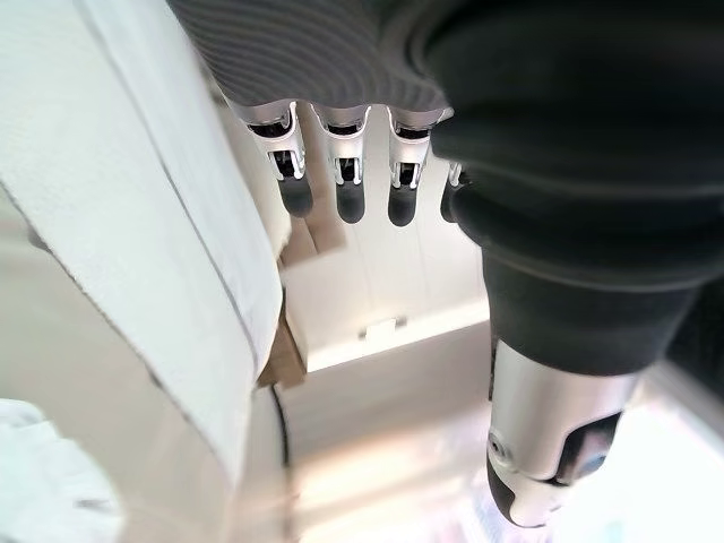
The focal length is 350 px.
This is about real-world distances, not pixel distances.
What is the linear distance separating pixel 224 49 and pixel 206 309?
72.5 centimetres

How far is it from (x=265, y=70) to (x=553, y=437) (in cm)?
9.6

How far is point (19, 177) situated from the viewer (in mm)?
352

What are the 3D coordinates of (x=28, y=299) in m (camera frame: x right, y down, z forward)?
(-0.324, 0.008, 0.333)

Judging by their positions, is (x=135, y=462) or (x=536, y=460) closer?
(x=536, y=460)

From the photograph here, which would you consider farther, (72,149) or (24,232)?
(72,149)

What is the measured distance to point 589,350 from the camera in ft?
0.200

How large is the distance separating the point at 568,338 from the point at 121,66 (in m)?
0.816

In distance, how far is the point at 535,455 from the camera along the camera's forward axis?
0.077 m

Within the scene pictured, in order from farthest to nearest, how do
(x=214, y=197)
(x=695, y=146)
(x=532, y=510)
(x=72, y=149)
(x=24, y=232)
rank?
(x=214, y=197)
(x=72, y=149)
(x=24, y=232)
(x=532, y=510)
(x=695, y=146)

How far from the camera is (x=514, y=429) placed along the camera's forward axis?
0.078 m

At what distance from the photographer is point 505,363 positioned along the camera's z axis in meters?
0.075

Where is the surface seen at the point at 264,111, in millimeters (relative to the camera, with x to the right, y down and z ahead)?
(-30, -51, 100)

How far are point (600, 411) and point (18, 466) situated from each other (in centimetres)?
41.5

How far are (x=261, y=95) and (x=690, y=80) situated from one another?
7.8cm

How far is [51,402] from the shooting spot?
0.330 metres

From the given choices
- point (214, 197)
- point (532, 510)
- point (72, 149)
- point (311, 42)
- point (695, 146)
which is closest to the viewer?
point (695, 146)

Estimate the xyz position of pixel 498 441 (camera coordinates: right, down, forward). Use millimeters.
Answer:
(30, 36, 84)

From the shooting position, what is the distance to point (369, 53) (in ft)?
0.209

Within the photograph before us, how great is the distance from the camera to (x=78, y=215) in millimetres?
423

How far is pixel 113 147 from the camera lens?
0.534 m

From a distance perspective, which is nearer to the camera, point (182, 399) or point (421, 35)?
point (421, 35)

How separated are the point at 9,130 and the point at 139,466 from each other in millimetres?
393
